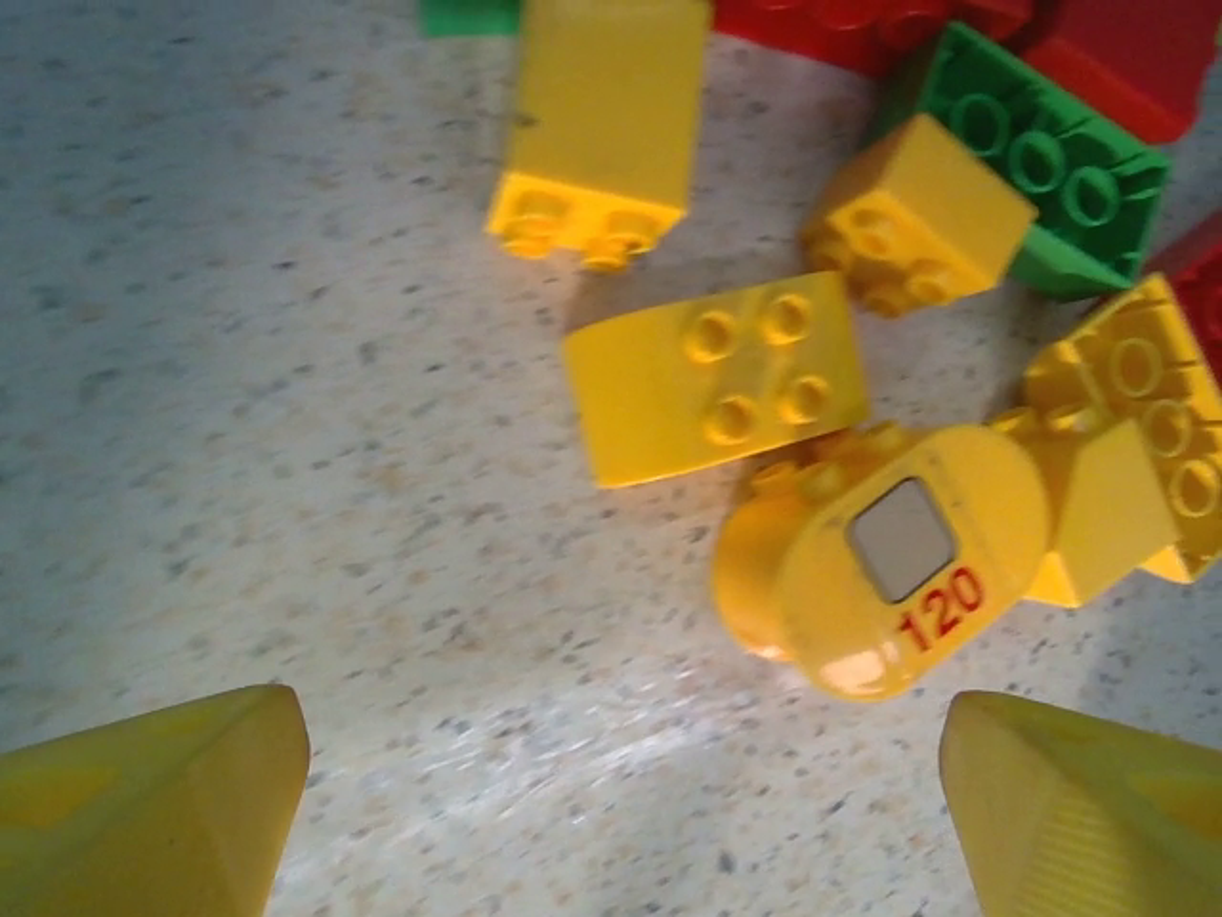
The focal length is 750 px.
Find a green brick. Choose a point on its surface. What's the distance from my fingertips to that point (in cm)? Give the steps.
Where the fingertips would meet: pixel (621, 730), depth ≈ 9.3 cm
Green brick: pixel (1093, 180), depth ≈ 16.3 cm
Ahead = object depth - fingertip depth = 16.3 - 9.3 = 7.0 cm
Right of the fingertips ≈ 10.5 cm
Down from the fingertips ≈ -9.6 cm
Straight-line distance = √(ahead² + right² + down²) = √(7.0² + 10.5² + (-9.6)²) = 15.9 cm
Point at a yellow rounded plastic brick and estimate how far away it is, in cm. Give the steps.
Position in the image: (867, 558)
Edge pixels: (815, 461), (959, 646)
Apparent size = √((959 - 815)² + (646 - 461)²) = 234 px
Physical size ≈ 4.4 cm
Distance from the camera = focal length × physical size / apparent size = 750 × 4.4 / 234 = 14.1 cm
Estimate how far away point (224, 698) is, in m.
0.08
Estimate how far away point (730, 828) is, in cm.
16.2
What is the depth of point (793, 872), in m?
0.17
